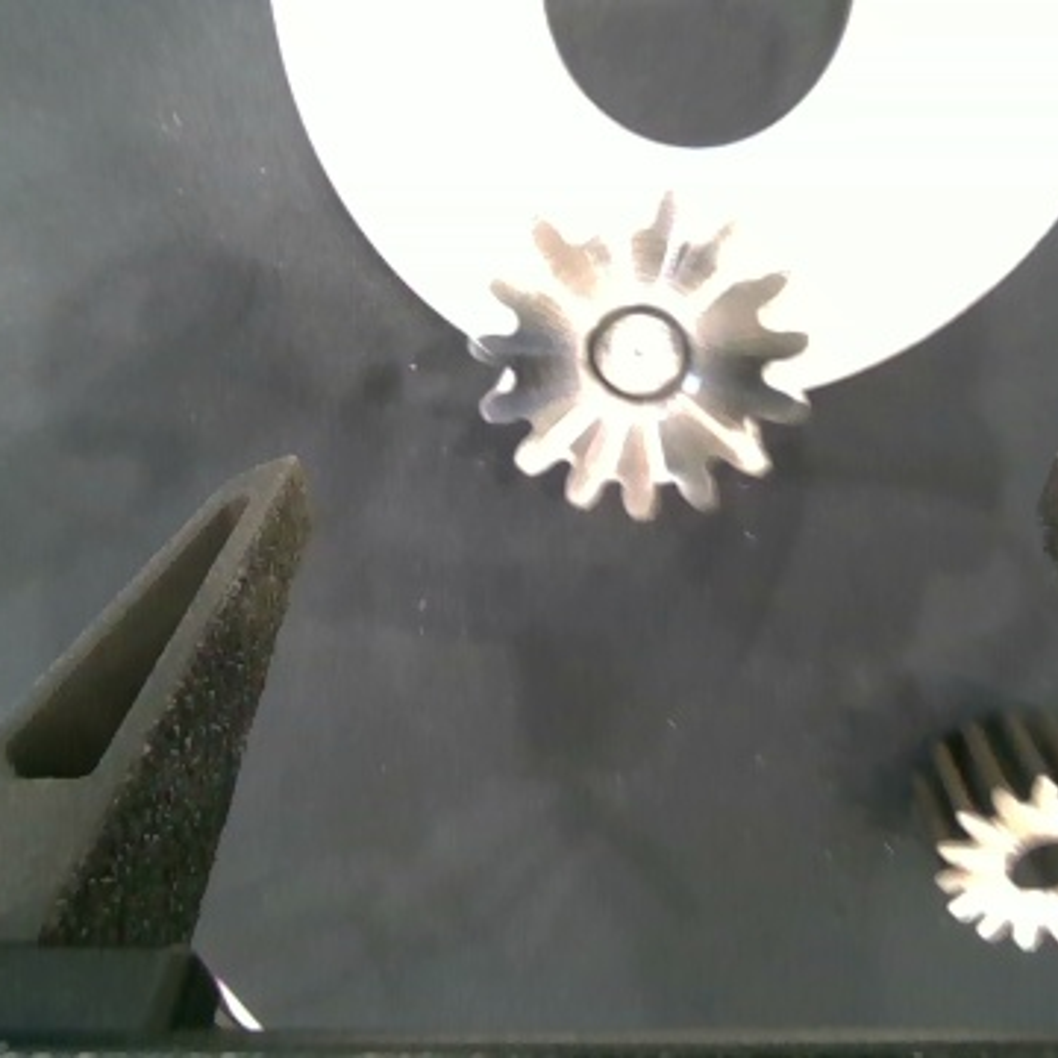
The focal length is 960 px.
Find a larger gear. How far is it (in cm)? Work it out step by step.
Location: (642, 351)
Opposite edges: (571, 464), (728, 233)
Apparent size = sqrt((728 - 571)^2 + (464 - 233)^2) = 279 px
Physical size ≈ 3.9 cm
Distance = focal length * physical size / apparent size = 960 * 3.9 / 279 = 13.4 cm
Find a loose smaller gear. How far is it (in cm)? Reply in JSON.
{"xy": [1047, 853], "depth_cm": 18.9}
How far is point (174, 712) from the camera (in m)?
0.085
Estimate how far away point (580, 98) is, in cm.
16.0
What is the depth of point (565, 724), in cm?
21.2
